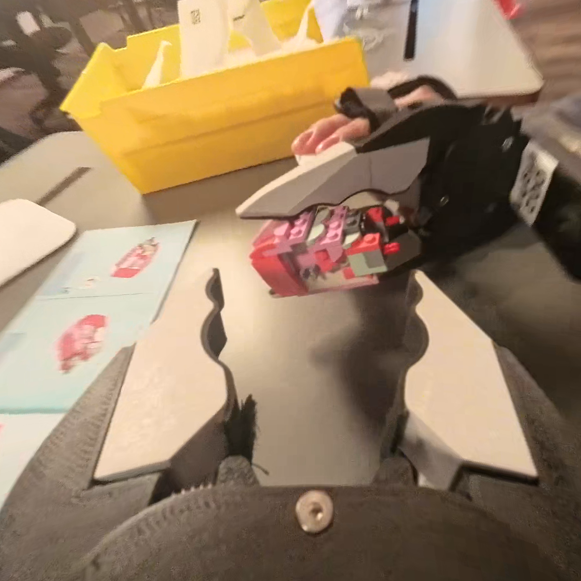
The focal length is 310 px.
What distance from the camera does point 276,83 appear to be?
313mm

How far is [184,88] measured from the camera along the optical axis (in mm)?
304

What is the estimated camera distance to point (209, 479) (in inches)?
2.85

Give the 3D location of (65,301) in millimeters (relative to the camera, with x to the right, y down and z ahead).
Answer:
(-191, 10, 286)

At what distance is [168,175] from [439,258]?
309mm

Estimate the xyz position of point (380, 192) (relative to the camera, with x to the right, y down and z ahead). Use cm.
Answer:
(4.8, -5.2, 16.1)

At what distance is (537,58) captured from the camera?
6.660 feet

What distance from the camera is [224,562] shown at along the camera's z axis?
0.044m

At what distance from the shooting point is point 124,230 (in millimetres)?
344

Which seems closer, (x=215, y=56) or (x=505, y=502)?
(x=505, y=502)

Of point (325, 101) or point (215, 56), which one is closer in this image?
point (325, 101)

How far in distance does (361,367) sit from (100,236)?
304 mm

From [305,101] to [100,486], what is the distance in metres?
0.363

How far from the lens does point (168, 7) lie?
8.595 feet

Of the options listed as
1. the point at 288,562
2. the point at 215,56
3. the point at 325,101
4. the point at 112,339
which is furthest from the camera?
the point at 215,56

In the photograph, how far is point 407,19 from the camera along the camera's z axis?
667 millimetres

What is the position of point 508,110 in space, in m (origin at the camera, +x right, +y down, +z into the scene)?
(0.114, -0.093, 0.153)

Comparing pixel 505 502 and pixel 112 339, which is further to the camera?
pixel 112 339

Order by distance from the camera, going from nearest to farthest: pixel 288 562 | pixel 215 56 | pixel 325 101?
1. pixel 288 562
2. pixel 325 101
3. pixel 215 56

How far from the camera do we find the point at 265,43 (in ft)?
1.236

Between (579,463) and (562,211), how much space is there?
133 millimetres

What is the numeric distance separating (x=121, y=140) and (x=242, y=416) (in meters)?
0.303
